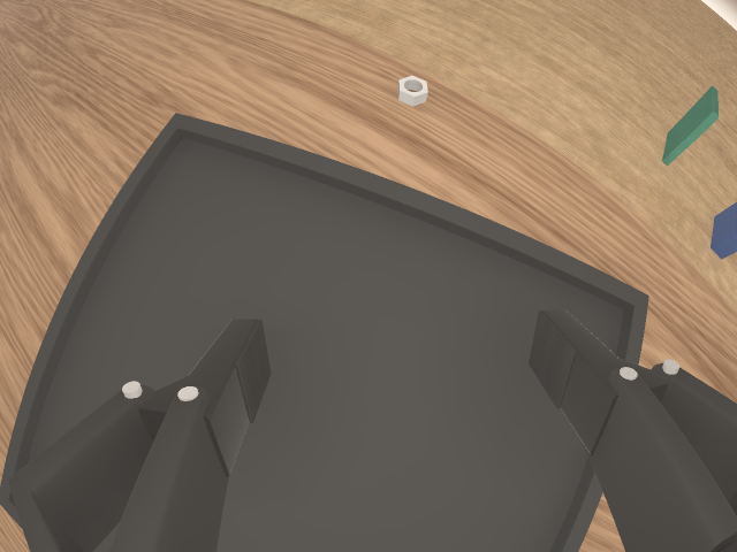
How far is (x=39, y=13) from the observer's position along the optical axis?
0.213 m

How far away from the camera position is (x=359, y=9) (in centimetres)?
130.9

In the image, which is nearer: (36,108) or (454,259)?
(454,259)

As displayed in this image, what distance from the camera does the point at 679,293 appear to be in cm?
13.6

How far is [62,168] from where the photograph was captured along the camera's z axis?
14.8 centimetres

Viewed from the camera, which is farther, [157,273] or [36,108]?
[36,108]

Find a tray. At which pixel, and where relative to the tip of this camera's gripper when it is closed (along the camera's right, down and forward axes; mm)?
(352,344), offset (-16, 2, 11)

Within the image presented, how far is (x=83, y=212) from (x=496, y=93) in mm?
1332

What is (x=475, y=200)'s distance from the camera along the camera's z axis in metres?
0.145

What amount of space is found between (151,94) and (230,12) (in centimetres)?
7.9

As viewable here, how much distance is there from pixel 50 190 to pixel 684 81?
244.7 cm

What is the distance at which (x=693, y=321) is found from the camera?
13.2cm

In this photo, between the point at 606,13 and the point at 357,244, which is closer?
the point at 357,244

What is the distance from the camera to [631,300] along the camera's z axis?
123mm

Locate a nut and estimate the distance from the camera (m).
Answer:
(415, 86), 0.161 m

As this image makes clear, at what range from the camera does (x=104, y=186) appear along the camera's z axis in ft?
0.474

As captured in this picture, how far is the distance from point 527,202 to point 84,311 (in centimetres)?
18.9

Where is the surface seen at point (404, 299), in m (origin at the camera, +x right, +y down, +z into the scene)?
(0.012, 0.008, 0.129)

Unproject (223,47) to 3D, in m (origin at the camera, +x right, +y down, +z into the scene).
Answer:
(-0.081, -0.128, 0.173)
